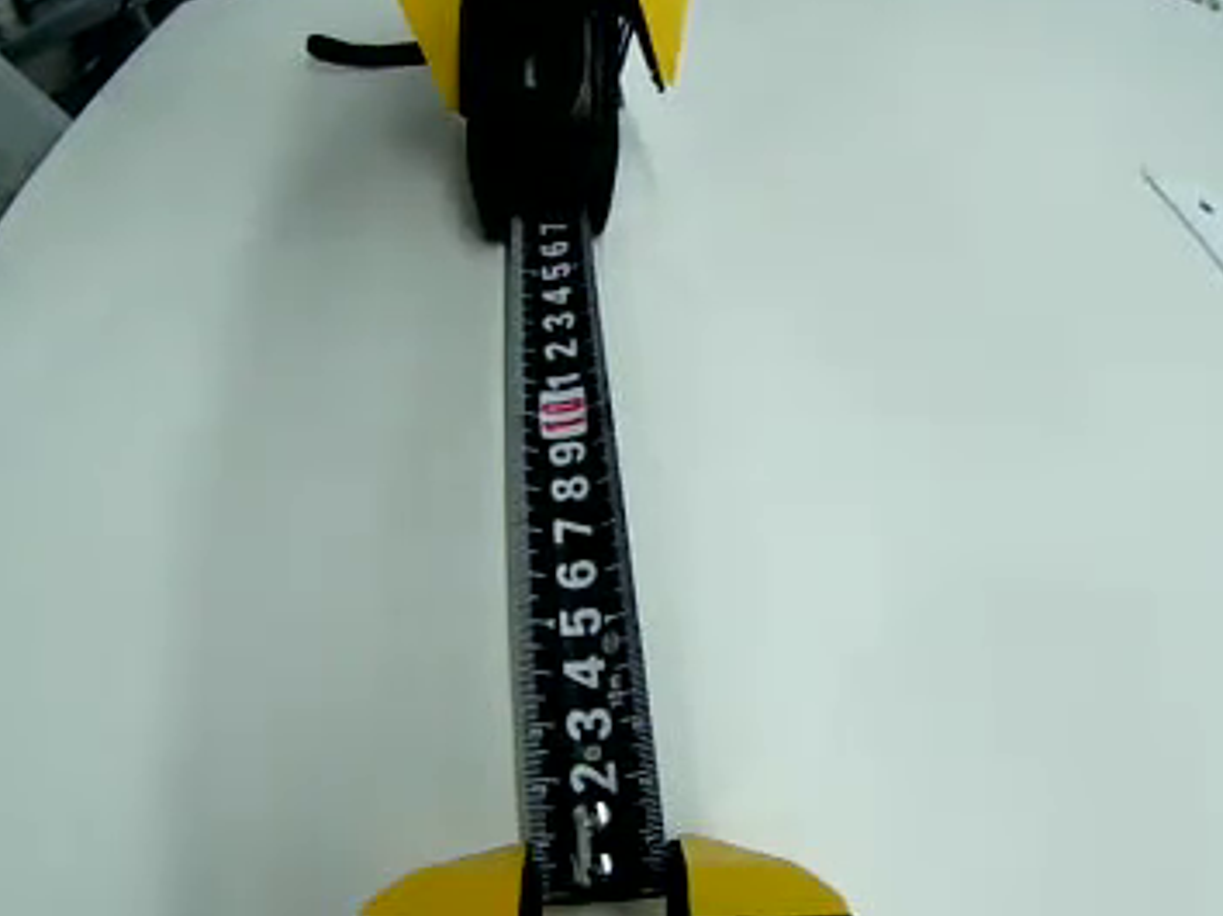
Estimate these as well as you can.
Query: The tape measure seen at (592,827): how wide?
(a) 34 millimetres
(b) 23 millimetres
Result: b
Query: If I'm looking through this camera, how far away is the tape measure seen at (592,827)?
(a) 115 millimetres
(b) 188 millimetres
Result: a
